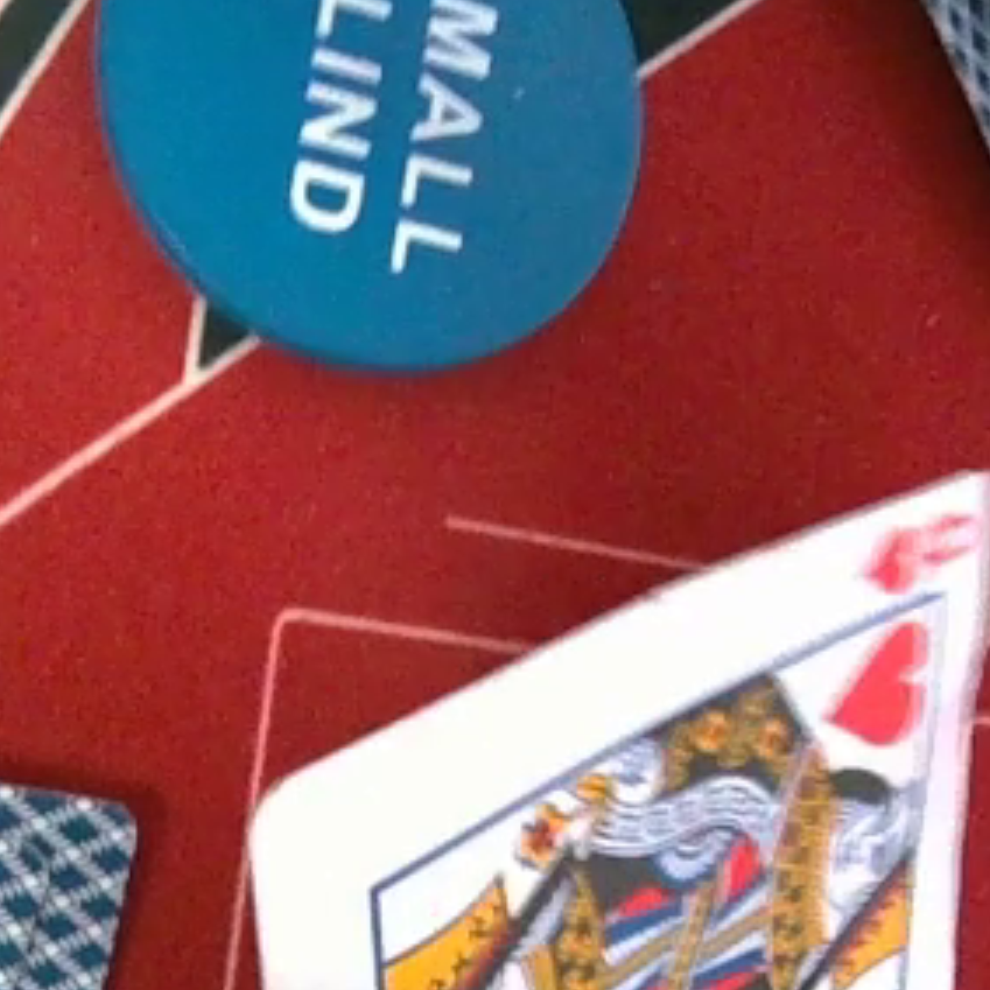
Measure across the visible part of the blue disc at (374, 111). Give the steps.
Real size ≈ 4.8 cm
Opposite edges: (103, 111), (638, 111)
Size in pixels = 638 - 103 = 535 px
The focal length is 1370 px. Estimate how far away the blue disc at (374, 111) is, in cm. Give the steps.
Distance from the camera = focal length × real size / size in pixels = 1370 × 4.8 / 535 = 12.3 cm
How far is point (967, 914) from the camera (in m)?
0.14
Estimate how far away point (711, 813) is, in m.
0.12
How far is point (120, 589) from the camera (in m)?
0.12
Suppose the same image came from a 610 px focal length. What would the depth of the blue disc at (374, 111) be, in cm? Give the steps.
Distance from the camera = focal length × real size / size in pixels = 610 × 4.8 / 535 = 5.5 cm
